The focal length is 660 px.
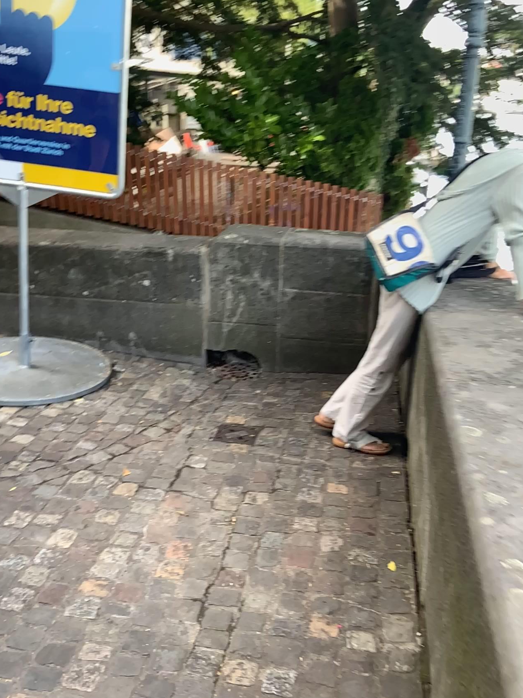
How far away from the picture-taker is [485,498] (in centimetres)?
137

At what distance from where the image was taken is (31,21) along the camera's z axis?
126 inches

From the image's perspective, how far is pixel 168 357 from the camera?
4.21m

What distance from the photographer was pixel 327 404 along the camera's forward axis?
10.7 ft

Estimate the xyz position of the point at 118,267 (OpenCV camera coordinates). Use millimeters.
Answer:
(-876, -499, 4065)

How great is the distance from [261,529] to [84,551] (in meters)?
0.64

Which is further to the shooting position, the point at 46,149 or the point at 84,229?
the point at 84,229

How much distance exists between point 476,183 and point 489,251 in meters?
0.27

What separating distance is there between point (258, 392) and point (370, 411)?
842 mm

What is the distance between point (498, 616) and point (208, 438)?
7.31ft

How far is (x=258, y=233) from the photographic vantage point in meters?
3.98

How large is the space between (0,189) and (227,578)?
2412 mm

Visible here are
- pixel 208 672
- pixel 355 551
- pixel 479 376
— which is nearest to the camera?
pixel 208 672

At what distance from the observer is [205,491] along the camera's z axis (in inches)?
107

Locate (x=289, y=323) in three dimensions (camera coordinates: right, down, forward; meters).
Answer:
(0.17, -0.15, 4.03)

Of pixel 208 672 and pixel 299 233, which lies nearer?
pixel 208 672

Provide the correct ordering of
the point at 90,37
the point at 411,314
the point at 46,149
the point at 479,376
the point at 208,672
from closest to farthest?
1. the point at 208,672
2. the point at 479,376
3. the point at 411,314
4. the point at 90,37
5. the point at 46,149

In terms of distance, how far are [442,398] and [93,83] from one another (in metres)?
2.42

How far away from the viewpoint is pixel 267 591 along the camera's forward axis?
214 cm

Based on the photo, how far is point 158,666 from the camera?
1830 millimetres

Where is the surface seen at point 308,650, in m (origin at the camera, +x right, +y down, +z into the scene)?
(0.13, 0.87, 1.91)

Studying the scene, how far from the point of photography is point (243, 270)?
3.98 m

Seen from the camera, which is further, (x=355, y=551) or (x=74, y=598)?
(x=355, y=551)
